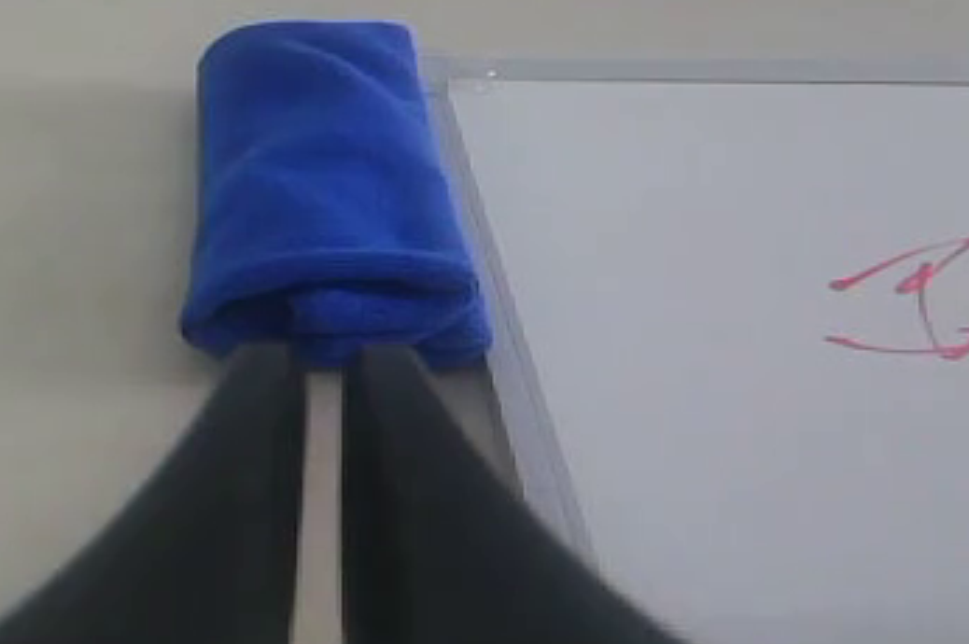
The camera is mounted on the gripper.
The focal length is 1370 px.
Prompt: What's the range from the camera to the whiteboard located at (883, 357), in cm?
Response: Roughly 42.0 cm.

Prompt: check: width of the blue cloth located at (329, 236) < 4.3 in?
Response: yes

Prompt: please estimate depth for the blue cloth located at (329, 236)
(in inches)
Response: It's about 15.5 in away.

